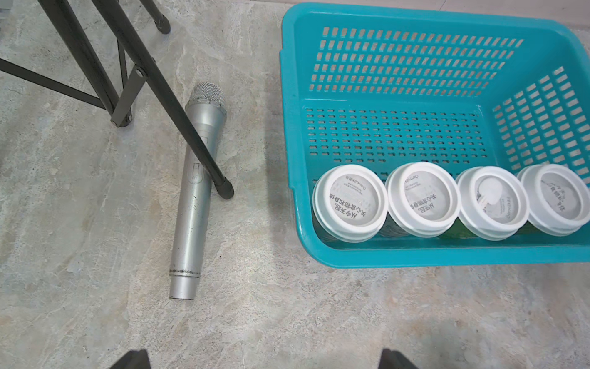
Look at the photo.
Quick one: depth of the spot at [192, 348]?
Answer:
I'd estimate 260 mm.
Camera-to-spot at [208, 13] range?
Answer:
About 419 mm from the camera.
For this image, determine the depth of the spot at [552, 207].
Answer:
The spot at [552, 207] sits about 310 mm away.
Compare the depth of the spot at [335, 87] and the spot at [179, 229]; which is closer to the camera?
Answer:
The spot at [179, 229] is closer.
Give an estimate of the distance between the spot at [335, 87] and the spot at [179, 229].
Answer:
Approximately 263 mm.
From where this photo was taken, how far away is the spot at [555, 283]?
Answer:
363 mm or so.
